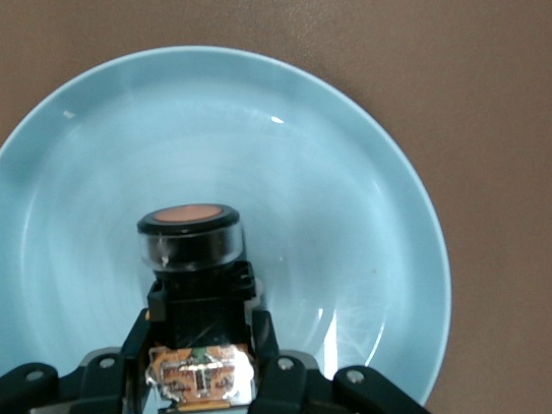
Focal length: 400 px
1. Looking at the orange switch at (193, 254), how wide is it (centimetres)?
about 3.3 cm
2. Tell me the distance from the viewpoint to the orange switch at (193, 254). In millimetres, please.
about 126 mm
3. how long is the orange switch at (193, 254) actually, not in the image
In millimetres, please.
about 72 mm
